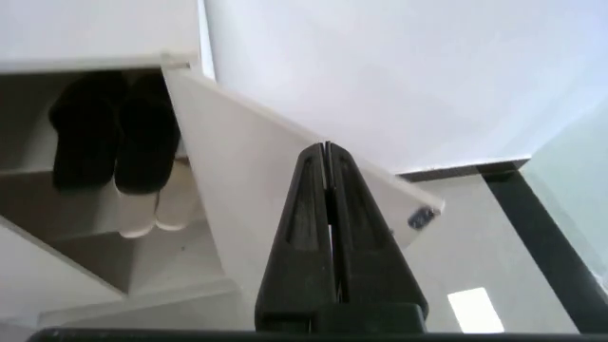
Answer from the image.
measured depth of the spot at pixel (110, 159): 47.8 cm.
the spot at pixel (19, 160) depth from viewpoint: 51.9 cm.
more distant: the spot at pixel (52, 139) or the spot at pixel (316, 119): The spot at pixel (316, 119).
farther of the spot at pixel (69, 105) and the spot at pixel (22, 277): The spot at pixel (22, 277).
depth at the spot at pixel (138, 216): 64.2 cm.
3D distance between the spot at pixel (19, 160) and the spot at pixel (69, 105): 14.6 cm.
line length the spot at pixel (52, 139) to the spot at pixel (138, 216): 20.9 cm.
